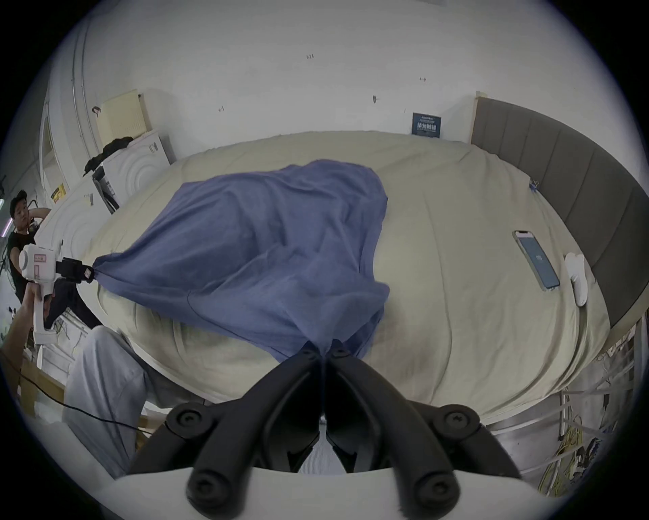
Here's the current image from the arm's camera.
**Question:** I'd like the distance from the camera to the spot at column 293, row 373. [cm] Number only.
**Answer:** 7.2

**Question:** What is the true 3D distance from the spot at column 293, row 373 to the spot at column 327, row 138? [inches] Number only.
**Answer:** 34.9

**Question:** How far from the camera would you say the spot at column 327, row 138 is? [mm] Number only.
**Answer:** 741

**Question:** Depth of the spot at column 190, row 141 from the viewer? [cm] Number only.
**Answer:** 108.1

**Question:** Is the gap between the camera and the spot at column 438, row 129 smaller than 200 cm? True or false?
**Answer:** True.

